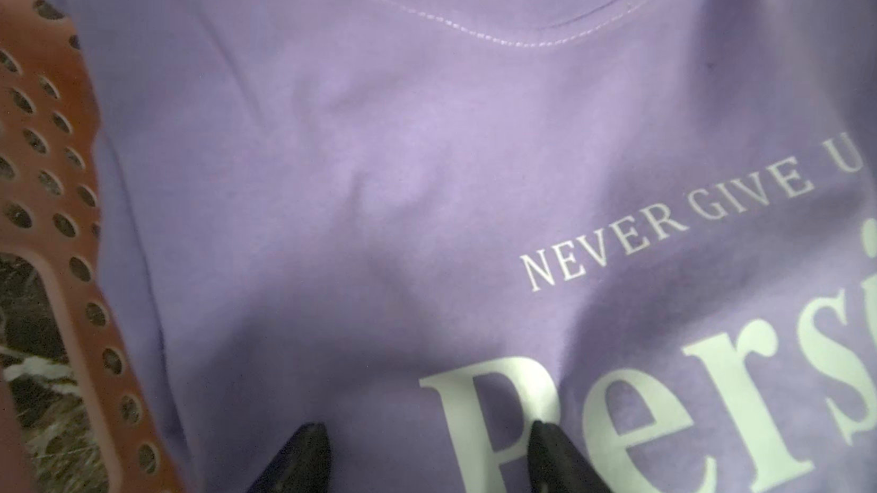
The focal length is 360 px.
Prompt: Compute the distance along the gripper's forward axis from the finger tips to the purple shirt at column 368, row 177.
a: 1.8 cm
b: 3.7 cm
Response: b: 3.7 cm

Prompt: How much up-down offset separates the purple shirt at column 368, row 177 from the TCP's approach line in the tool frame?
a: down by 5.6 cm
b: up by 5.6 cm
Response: b: up by 5.6 cm

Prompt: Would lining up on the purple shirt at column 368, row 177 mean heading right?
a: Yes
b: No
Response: b: No

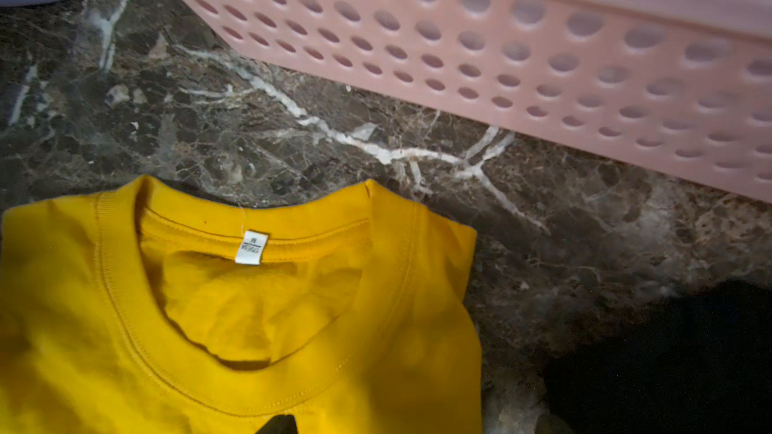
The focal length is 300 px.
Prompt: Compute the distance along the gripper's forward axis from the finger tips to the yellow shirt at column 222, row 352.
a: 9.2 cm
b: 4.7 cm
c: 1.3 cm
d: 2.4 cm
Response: b: 4.7 cm

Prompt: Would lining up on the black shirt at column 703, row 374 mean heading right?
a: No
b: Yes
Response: b: Yes

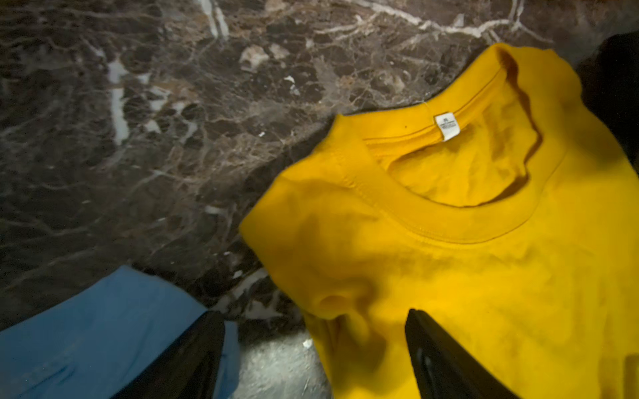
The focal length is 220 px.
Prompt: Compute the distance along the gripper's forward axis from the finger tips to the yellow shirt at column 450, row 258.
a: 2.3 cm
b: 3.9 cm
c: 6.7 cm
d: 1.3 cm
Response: b: 3.9 cm

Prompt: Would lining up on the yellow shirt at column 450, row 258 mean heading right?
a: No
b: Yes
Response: b: Yes

